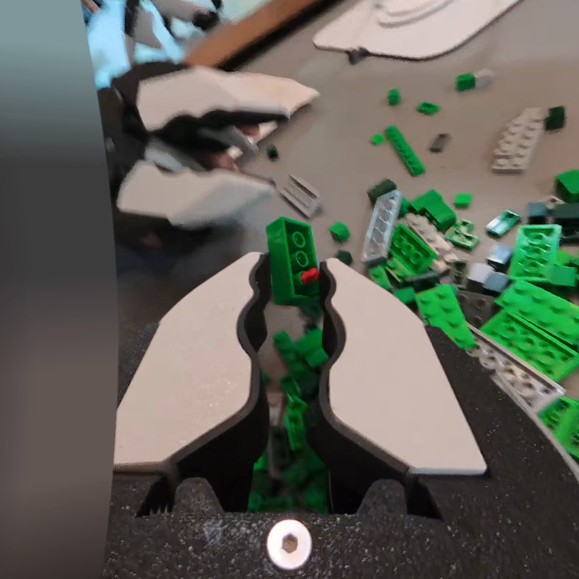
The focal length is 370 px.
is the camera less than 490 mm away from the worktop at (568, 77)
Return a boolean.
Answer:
true
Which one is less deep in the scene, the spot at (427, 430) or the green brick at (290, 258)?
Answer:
the spot at (427, 430)
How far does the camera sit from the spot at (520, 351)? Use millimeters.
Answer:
146 mm
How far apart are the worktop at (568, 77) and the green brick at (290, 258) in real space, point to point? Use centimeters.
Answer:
23.7 cm
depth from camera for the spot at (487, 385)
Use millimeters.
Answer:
77 mm
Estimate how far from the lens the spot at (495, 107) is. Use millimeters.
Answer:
247 mm
